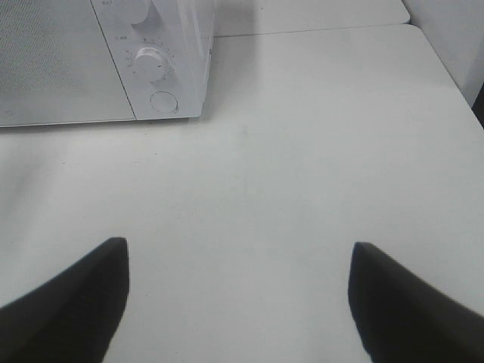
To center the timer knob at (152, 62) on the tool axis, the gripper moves 3.8 inches to the left and 1.2 inches up.
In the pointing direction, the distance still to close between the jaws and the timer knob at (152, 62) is 13.7 inches.
